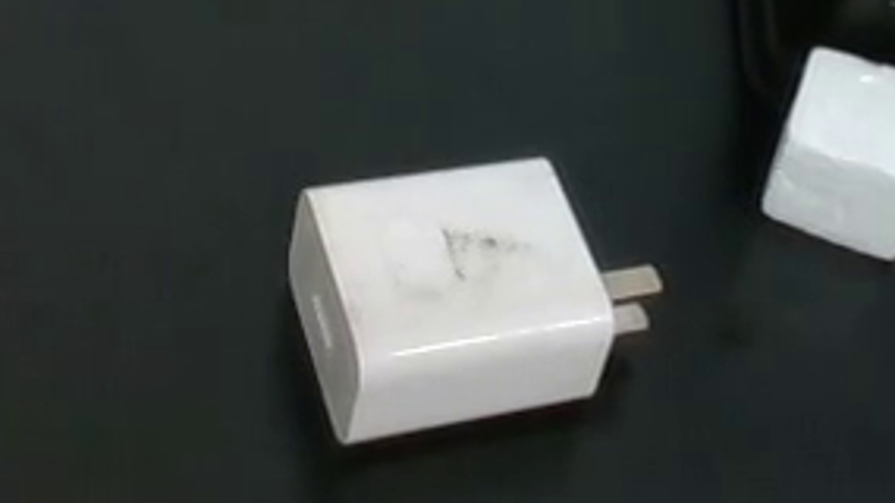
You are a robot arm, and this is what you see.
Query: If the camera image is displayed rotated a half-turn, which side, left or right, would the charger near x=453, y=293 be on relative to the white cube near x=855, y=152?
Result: right
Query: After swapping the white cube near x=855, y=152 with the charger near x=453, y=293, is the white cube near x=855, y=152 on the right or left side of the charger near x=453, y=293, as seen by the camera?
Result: left
